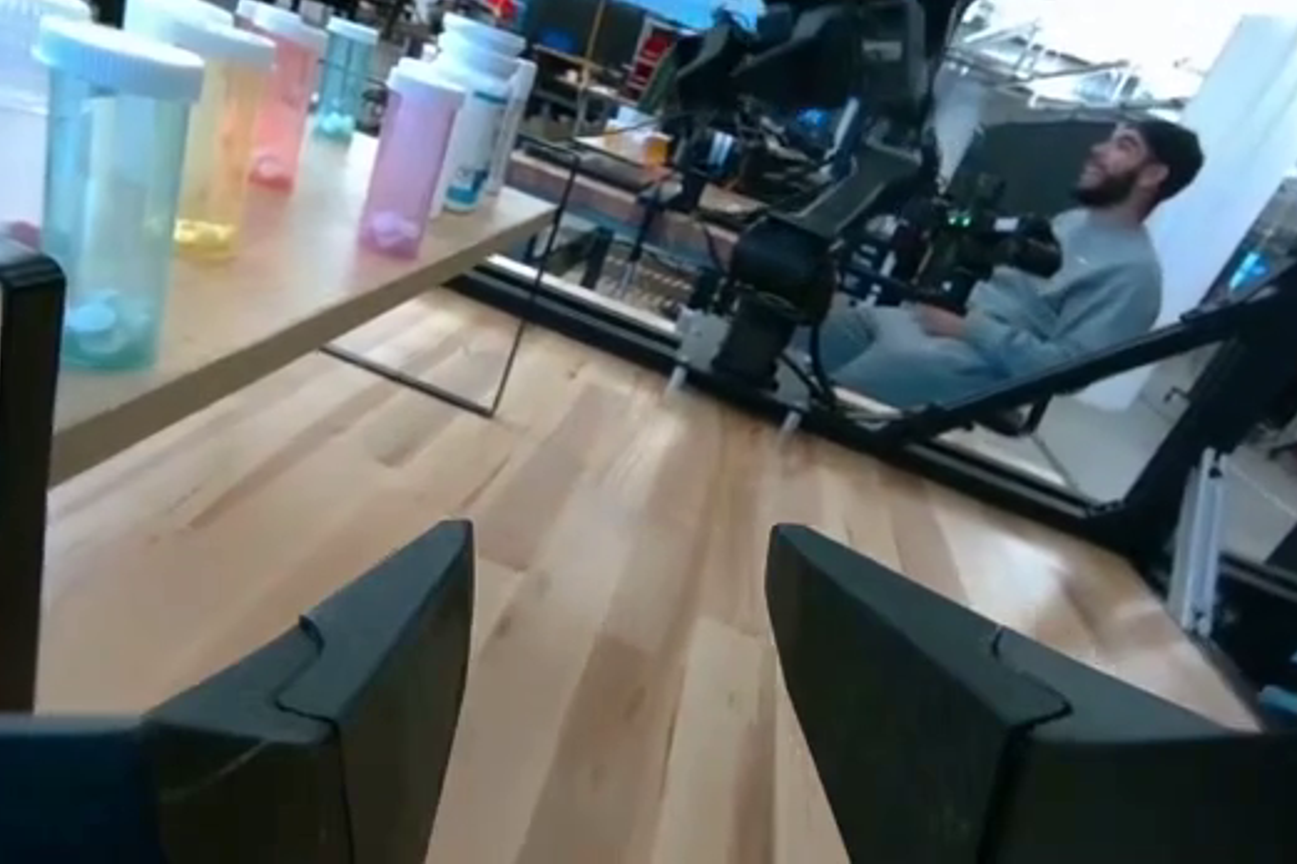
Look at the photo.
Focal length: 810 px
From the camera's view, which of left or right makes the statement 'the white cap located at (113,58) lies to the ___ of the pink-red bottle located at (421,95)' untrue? right
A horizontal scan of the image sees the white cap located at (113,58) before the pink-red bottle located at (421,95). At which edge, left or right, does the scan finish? right
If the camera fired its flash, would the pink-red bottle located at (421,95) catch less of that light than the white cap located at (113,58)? yes
